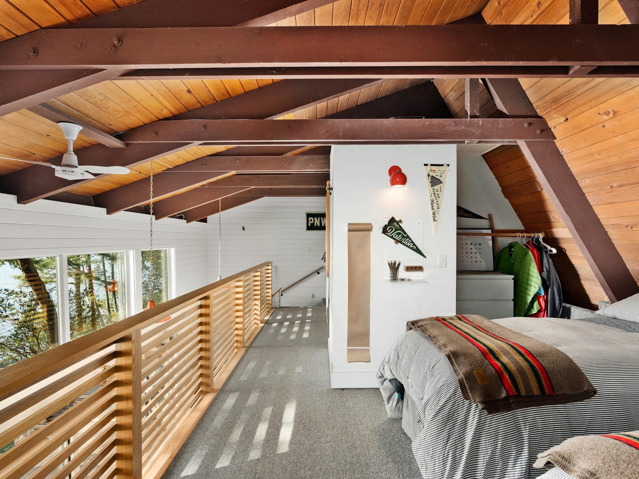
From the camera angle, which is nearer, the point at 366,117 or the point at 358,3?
the point at 358,3

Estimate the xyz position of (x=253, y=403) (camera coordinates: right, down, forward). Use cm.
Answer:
(-55, 136, 297)

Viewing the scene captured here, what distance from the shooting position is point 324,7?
2.13m

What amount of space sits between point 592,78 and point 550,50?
0.81 metres

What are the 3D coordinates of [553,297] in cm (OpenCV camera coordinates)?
(246, 61, 379)

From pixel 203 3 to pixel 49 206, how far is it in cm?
262

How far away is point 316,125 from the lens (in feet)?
9.86

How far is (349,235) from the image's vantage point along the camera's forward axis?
333cm

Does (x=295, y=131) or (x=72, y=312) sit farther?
(x=72, y=312)

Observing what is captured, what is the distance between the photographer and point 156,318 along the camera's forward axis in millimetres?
2018

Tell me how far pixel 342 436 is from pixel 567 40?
2.59 meters

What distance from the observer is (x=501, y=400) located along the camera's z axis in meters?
1.69

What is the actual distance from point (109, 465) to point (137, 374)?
40 cm

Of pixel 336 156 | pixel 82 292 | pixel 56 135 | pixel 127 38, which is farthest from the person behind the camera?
pixel 82 292

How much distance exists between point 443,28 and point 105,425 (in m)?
2.40

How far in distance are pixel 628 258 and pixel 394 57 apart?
279 cm

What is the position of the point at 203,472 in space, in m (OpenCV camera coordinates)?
(-0.67, 1.35, 2.09)

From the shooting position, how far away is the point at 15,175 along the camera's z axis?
2.88 meters

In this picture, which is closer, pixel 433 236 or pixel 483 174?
pixel 433 236

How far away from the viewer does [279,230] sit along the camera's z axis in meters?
7.82

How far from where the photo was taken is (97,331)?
1.66 m

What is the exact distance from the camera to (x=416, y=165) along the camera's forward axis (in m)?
3.33

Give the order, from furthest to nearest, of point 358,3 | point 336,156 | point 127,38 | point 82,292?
point 82,292
point 336,156
point 358,3
point 127,38
